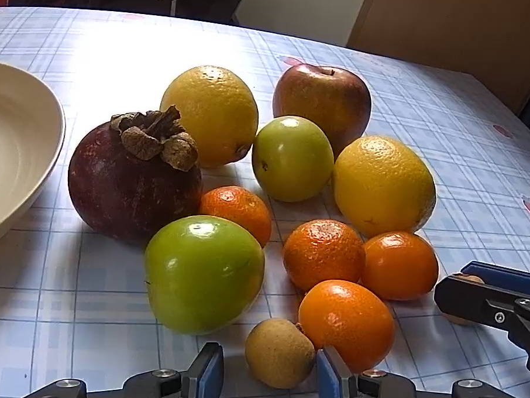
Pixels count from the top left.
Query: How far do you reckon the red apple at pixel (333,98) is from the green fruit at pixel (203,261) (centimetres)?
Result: approximately 16.0 centimetres
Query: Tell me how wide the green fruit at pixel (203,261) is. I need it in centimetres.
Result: approximately 4.4 centimetres
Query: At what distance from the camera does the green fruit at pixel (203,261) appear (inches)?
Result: approximately 5.9 inches
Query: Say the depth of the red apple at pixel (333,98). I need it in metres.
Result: approximately 0.260 metres
